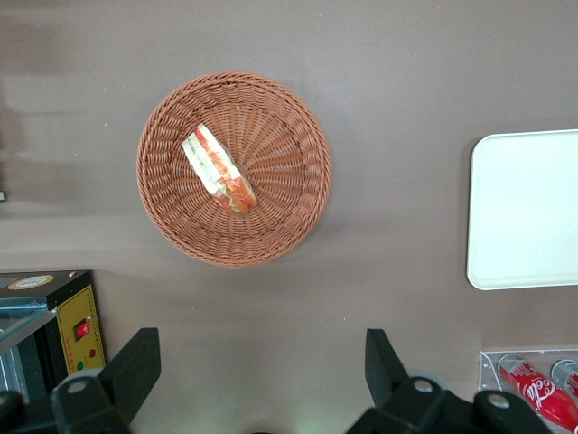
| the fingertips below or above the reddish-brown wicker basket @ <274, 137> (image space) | below |
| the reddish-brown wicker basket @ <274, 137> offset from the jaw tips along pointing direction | 16.5in |
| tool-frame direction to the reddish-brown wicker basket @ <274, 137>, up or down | up |
